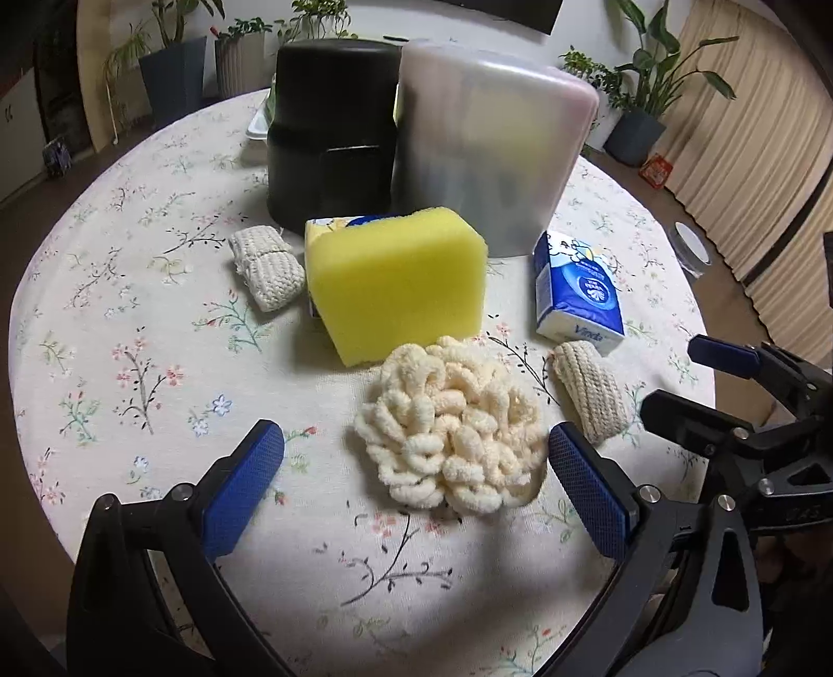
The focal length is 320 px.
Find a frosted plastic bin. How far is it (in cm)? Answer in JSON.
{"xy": [484, 141], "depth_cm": 13.7}
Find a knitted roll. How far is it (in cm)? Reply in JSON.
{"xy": [589, 391], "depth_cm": 13.7}
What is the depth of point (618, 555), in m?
0.054
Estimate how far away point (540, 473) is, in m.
0.106
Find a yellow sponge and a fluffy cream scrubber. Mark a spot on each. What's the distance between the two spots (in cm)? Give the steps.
Yellow sponge: pixel (399, 279), depth: about 11.0 cm
Fluffy cream scrubber: pixel (451, 430), depth: about 10.7 cm
Offset across the image: about 5.5 cm
Depth offset = 11.0 - 10.7 = 0.3 cm
Straight-line distance = sqrt(offset across the image^2 + depth offset^2) = sqrt(5.5^2 + 0.3^2) = 5.5 cm
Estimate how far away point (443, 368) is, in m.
0.113
